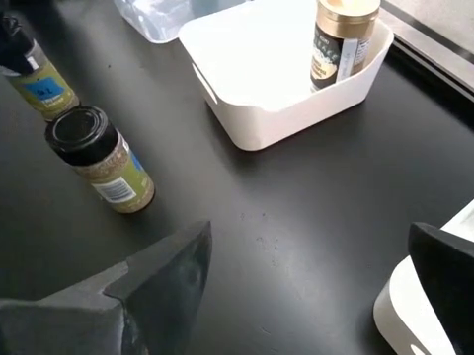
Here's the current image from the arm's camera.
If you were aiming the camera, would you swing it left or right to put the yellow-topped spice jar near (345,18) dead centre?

right

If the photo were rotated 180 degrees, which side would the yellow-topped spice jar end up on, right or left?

left

